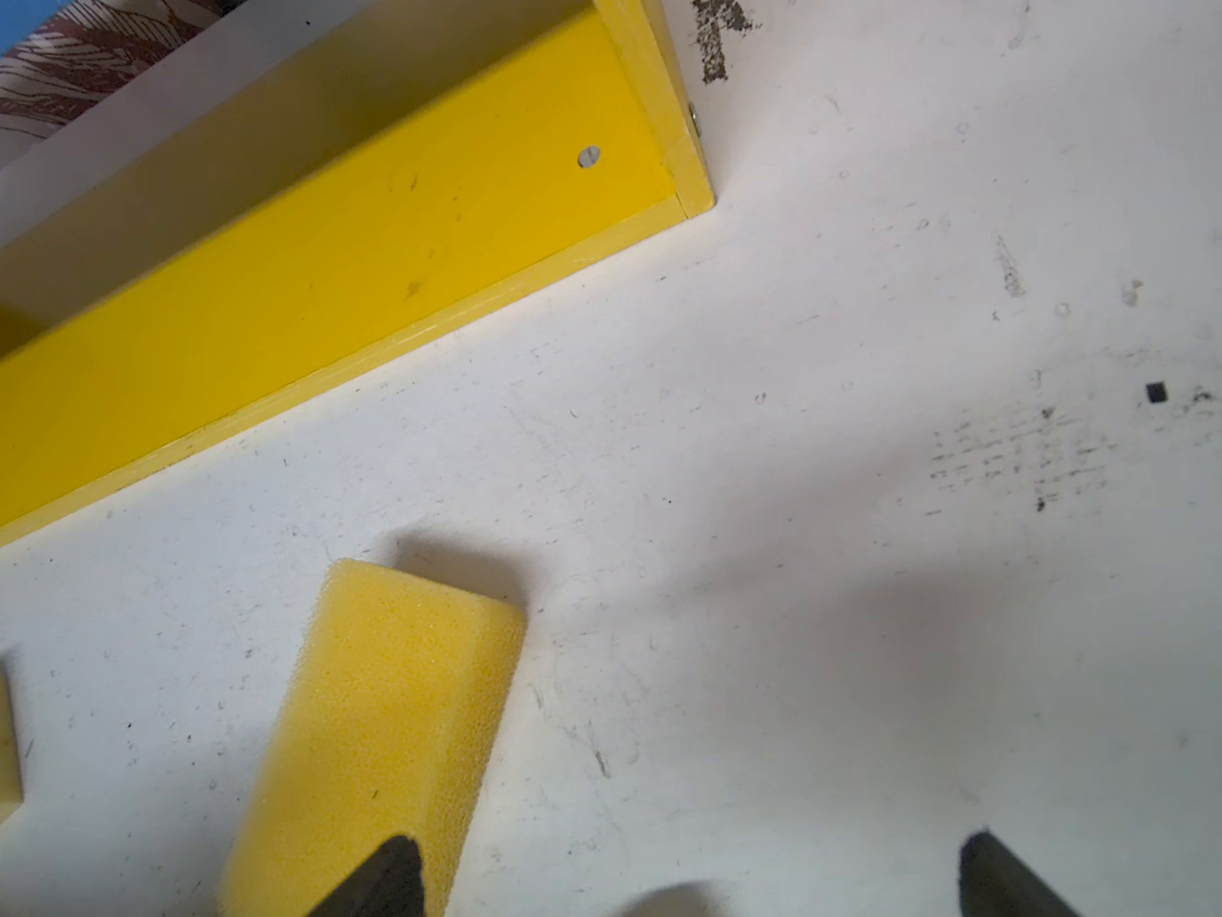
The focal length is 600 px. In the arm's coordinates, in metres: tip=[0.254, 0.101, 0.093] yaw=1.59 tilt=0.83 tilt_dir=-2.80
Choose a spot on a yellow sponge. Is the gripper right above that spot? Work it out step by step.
Yellow sponge: pixel (394, 705)
Spot straight below the gripper: (785, 799)
Error right in the picture ≈ -0.119 m
Error up in the picture ≈ 0.025 m
Picture right, in the arm's axes = (cos(yaw), sin(yaw)) = (cos(1.59), sin(1.59)) = (-0.019, 1.000)
Picture up, in the arm's axes = (-sin(yaw), cos(yaw)) = (-1.000, -0.019)
Move = error right × picture right + error up × picture up = -0.119 × (-0.019, 1.000) + 0.025 × (-1.000, -0.019) = (-0.023, -0.119) m
Goal = tip + move = (0.254, 0.101) + (-0.023, -0.119) = (0.231, -0.018) m
Length of the move = √((-0.023)² + (-0.119)²) = 0.121 m
Lined up (within 0.02 m)? 0.121 ≥ 0.02, so no
